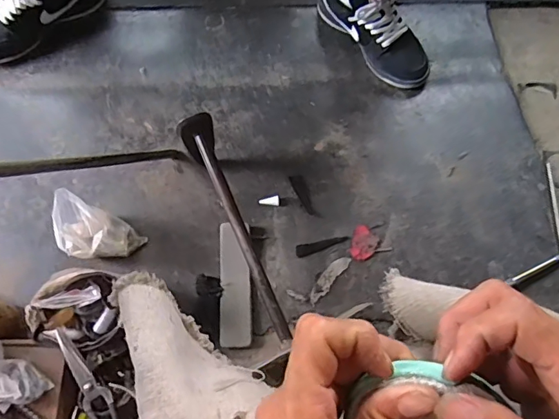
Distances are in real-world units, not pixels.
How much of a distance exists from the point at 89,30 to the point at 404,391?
873mm

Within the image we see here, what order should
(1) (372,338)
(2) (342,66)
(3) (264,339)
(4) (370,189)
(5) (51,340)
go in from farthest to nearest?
1. (2) (342,66)
2. (4) (370,189)
3. (3) (264,339)
4. (5) (51,340)
5. (1) (372,338)

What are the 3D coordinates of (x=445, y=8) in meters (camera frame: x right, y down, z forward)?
(0.304, -0.368, 0.862)

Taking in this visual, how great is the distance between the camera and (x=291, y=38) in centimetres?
88.1

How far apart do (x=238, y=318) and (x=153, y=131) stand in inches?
13.75

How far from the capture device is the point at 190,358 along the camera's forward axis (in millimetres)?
338

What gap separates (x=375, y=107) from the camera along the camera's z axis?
838 mm

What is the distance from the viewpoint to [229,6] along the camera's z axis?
89.2 centimetres

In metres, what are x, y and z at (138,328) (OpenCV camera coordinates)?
(-0.095, 0.080, 0.327)

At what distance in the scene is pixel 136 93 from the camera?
847 millimetres

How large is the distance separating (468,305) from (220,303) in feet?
1.700

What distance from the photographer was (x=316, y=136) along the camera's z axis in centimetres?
82.4

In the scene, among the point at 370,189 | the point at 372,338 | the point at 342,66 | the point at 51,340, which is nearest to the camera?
the point at 372,338

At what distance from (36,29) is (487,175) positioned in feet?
2.628

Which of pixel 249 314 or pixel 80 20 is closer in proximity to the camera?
pixel 249 314

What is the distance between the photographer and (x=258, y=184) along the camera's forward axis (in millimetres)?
786

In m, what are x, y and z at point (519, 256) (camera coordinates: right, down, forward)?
(0.370, 0.073, 0.727)

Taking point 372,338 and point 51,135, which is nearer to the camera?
point 372,338

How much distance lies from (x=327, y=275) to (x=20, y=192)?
0.506 metres

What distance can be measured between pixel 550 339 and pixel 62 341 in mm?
599

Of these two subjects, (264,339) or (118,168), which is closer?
(264,339)

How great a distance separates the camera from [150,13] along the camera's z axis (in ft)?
2.933

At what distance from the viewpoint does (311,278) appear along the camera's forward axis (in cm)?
73.8
